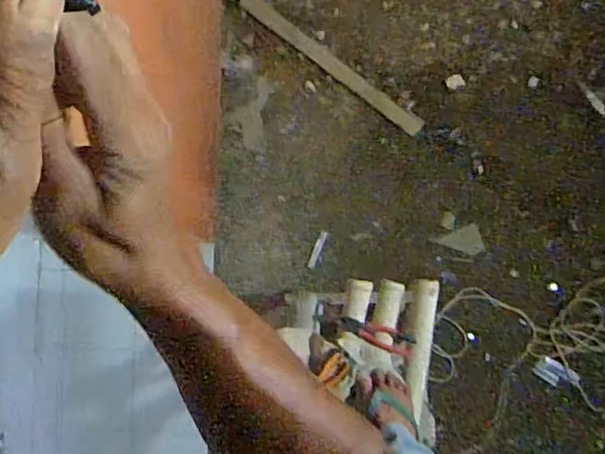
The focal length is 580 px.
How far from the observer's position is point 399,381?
1.223m

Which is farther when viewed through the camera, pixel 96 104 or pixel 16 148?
pixel 96 104

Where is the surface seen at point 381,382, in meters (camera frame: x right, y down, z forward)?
(0.166, 0.326, 1.221)

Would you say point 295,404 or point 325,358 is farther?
point 325,358

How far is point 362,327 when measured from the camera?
1.260 meters

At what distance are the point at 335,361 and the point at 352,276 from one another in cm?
19.4

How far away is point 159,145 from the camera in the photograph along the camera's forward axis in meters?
0.256

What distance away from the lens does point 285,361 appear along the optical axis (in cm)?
35.9

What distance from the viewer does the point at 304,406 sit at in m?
0.363

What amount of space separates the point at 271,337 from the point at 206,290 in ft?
0.209

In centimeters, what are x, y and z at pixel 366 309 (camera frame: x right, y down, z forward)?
(14.1, 18.0, 127.2)

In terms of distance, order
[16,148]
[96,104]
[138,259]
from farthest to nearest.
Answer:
[138,259] > [96,104] > [16,148]

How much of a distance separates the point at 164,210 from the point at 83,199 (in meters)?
0.043

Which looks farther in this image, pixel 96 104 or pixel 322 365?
pixel 322 365

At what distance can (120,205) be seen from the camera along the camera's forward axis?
24.7cm

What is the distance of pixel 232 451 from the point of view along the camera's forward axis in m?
0.353

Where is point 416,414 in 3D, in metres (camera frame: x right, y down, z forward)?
(0.238, 0.392, 1.216)

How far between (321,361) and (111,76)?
1054mm

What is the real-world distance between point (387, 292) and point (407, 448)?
1.103 feet

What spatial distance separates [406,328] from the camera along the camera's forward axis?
4.113 ft

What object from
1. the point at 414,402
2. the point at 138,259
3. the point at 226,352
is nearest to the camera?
the point at 138,259

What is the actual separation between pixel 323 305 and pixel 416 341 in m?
0.214

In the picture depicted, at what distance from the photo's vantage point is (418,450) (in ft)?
3.568
